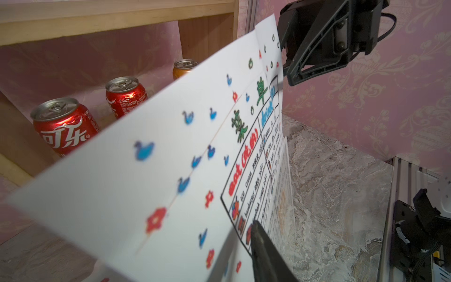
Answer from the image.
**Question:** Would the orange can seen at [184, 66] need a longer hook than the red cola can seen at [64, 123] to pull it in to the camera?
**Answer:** yes

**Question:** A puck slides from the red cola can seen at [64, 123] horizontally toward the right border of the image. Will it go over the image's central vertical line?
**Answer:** yes

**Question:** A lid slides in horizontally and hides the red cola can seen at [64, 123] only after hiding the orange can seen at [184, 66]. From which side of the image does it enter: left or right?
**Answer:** right

